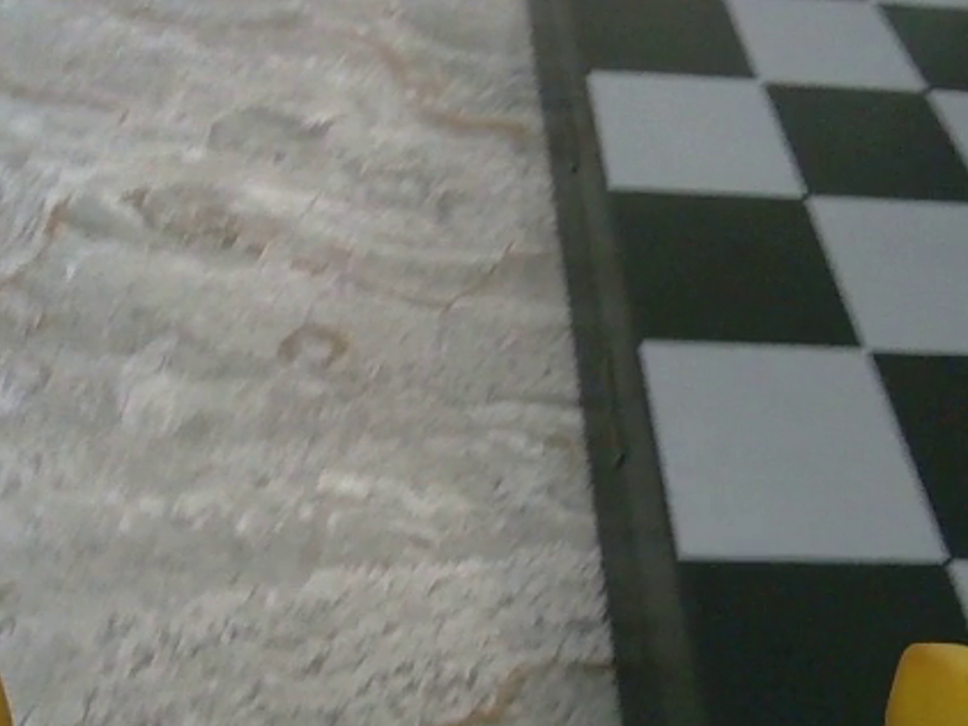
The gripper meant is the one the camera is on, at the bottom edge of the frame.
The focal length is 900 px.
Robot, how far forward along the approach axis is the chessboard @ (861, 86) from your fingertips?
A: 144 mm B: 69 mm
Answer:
A
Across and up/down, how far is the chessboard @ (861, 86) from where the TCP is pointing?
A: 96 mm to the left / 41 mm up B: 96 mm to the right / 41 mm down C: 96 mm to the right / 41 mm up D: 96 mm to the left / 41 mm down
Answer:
C
